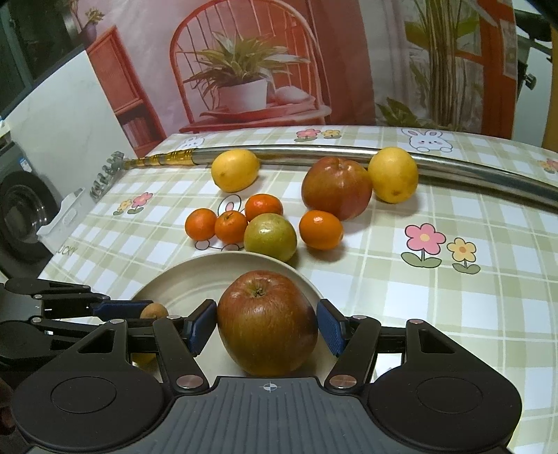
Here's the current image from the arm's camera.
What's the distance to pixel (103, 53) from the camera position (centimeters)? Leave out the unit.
55.9
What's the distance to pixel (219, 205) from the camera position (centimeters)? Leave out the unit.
33.6
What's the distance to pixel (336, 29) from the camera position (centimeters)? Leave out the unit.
42.0
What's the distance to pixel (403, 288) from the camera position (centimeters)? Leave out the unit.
19.2
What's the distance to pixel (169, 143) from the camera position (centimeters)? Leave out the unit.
59.7
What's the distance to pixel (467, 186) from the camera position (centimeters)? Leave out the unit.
23.9
